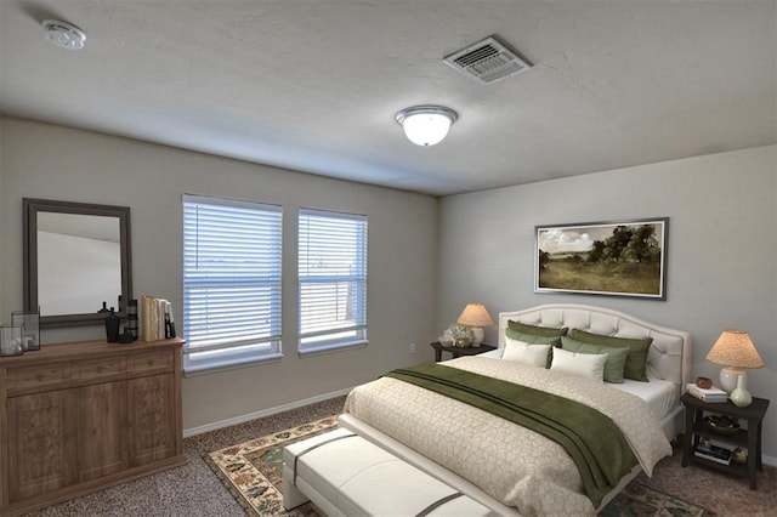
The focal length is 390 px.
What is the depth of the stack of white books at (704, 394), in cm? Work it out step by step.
Edges: (685, 390), (728, 396)
Physical size ~ 32.8 cm
Size in pixels = sqrt((728 - 685)**2 + (396 - 390)**2) = 43 px
Distance = focal length * physical size / size in pixels = 390 * 32.8 / 43 = 297.5 cm
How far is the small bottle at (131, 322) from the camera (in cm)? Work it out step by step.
Edges: (131, 298), (131, 339)
Physical size ~ 30.8 cm
Size in pixels = 339 - 298 = 41 px
Distance = focal length * physical size / size in pixels = 390 * 30.8 / 41 = 293.0 cm
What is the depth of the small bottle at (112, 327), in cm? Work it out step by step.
Edges: (112, 307), (112, 343)
Physical size ~ 26.2 cm
Size in pixels = 343 - 307 = 36 px
Distance = focal length * physical size / size in pixels = 390 * 26.2 / 36 = 283.8 cm
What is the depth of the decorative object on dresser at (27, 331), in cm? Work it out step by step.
Edges: (25, 311), (25, 351)
Physical size ~ 26.8 cm
Size in pixels = 351 - 311 = 40 px
Distance = focal length * physical size / size in pixels = 390 * 26.8 / 40 = 261.3 cm
